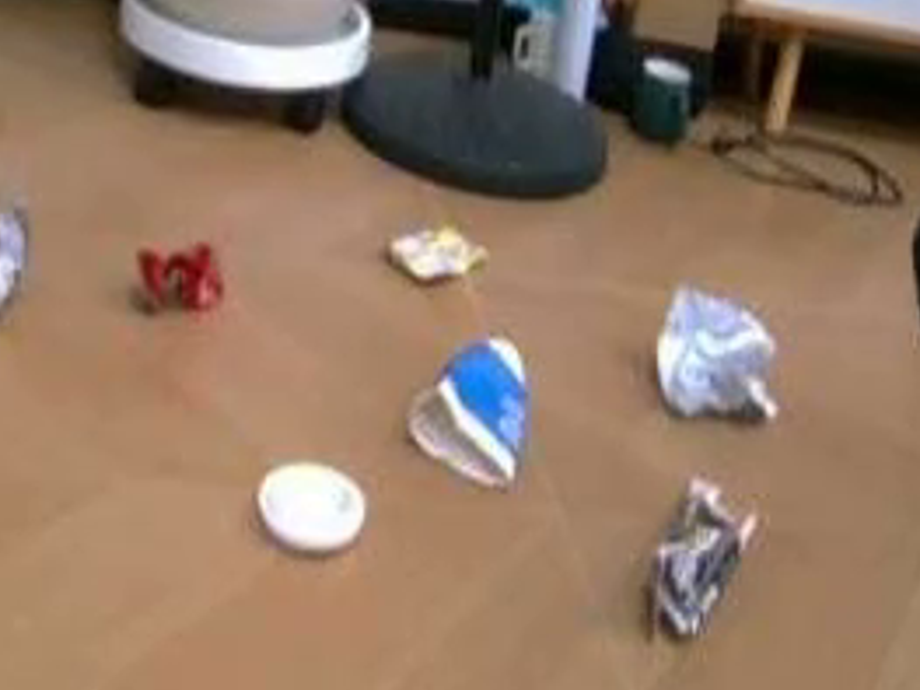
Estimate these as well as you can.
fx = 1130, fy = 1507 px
**Question:** Compute the depth of the garbage at (x=715, y=352) in camera coordinates. [m]
**Answer:** About 1.21 m.

**Question:** Would you mind estimating how wide the garbage at (x=715, y=352) is? [m]
**Answer:** About 0.12 m.

